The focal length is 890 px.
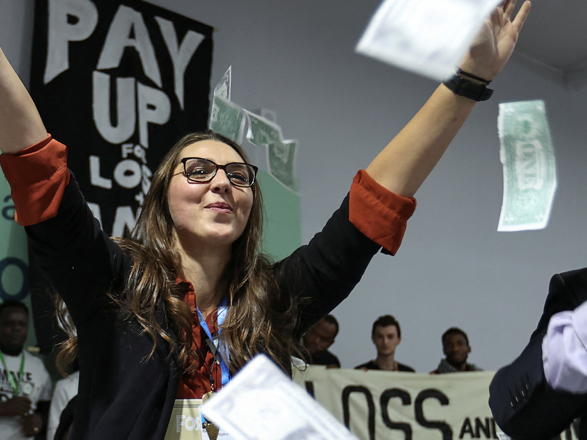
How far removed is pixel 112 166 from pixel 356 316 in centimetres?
235

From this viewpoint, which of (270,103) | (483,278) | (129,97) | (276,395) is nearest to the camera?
(276,395)

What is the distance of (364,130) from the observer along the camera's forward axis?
721 centimetres

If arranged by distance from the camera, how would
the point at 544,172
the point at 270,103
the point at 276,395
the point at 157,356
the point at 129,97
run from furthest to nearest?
the point at 270,103 > the point at 129,97 > the point at 544,172 > the point at 157,356 > the point at 276,395

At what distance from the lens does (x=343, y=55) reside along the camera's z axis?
23.6 ft

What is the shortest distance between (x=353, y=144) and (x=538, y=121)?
18.4 ft

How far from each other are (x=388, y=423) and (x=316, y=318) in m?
3.74

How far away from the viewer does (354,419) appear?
498cm

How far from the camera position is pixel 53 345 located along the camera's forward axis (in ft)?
15.6

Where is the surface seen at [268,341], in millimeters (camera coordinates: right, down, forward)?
(-39, 183, 1350)

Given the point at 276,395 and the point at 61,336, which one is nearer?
the point at 276,395

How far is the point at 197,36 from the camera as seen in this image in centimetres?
601

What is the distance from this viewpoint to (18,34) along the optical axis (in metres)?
5.17

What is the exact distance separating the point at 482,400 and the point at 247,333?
4.25 m

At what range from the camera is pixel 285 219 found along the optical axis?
6.30 metres

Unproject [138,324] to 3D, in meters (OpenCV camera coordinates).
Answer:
(-0.23, 0.15, 1.28)

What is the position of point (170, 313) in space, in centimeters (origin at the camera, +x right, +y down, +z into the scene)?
(-18, 14, 131)

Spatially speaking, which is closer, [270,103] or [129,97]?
[129,97]

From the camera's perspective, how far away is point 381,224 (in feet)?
4.46

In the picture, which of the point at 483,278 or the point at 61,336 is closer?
the point at 61,336

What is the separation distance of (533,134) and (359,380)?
374 centimetres

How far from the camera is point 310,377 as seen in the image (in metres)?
4.82

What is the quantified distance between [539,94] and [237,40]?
402 centimetres
